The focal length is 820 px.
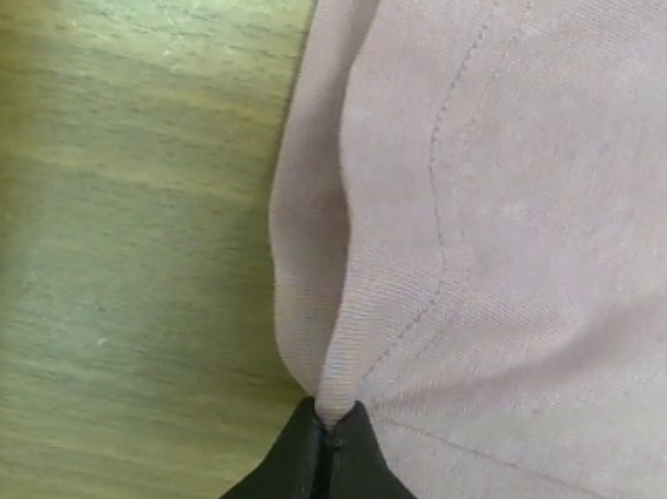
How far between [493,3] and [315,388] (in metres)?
0.08

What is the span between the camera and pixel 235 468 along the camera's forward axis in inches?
6.87

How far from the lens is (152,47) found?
157 mm

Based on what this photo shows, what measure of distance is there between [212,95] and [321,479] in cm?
8.2

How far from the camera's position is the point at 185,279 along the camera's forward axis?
6.54 inches

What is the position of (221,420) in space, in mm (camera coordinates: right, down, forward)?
(-24, 36, 172)

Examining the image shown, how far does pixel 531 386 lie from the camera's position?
172 millimetres

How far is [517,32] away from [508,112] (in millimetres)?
15

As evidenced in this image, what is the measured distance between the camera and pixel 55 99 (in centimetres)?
15.8

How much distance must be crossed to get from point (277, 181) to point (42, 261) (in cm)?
4.9

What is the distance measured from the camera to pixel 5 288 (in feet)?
0.54

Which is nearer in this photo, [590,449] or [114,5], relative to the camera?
[114,5]

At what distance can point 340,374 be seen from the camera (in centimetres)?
16.4

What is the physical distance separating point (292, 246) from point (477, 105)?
0.149ft

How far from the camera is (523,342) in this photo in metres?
0.17

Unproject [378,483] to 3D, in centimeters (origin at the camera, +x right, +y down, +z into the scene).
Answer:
(0.6, 2.9, 10.1)

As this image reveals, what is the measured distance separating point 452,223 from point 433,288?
1.4 cm

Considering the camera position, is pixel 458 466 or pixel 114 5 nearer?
pixel 114 5

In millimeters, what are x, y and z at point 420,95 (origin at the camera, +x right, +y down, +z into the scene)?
(17, -29, 161)

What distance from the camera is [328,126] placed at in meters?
0.16
